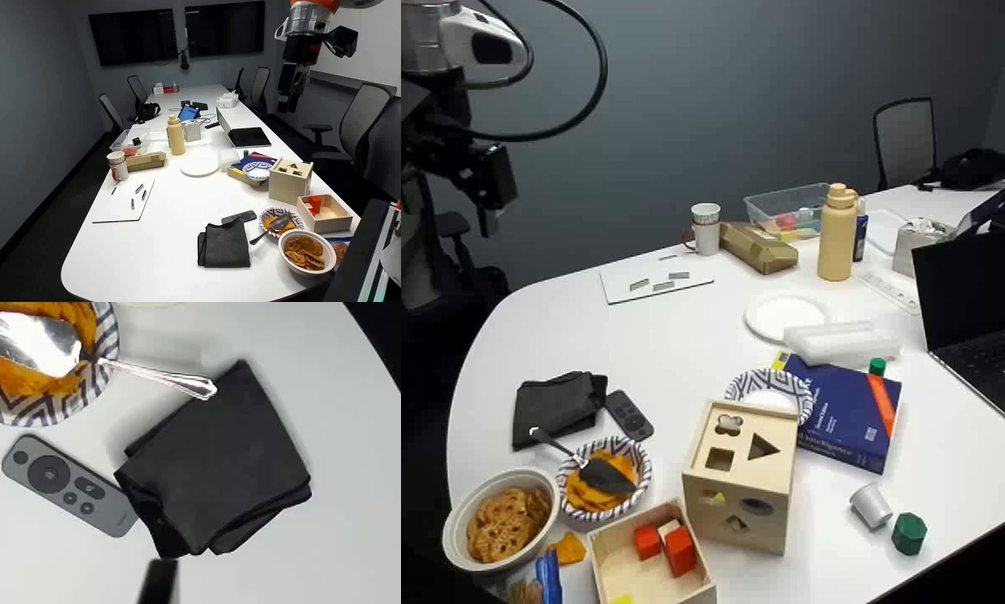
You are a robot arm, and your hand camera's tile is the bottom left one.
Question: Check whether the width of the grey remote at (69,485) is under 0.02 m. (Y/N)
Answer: N

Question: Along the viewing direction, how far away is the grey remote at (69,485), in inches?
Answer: 24.0 in

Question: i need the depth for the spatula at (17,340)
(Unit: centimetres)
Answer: 52.7 cm

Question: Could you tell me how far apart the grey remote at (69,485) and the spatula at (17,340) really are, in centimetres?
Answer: 14.5 cm

